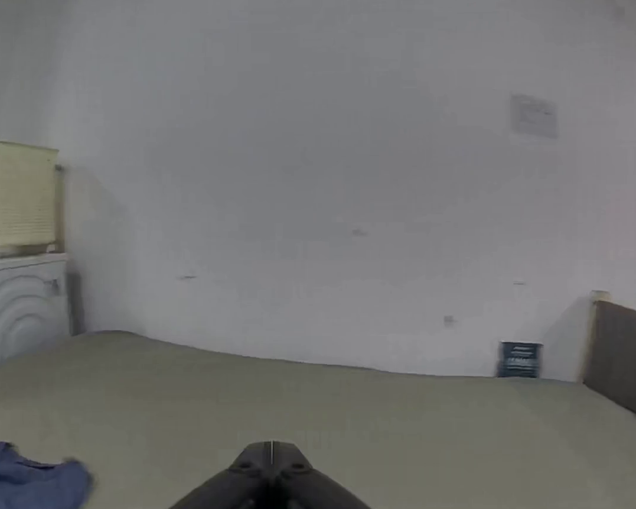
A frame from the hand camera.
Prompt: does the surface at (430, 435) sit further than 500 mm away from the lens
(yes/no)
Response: yes

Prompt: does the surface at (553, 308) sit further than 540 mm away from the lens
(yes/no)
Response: yes

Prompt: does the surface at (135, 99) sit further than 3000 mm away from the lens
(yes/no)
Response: no

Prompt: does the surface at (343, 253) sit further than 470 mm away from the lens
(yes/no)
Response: yes

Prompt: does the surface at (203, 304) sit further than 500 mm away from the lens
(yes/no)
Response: yes

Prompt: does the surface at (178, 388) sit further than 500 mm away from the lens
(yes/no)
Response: yes

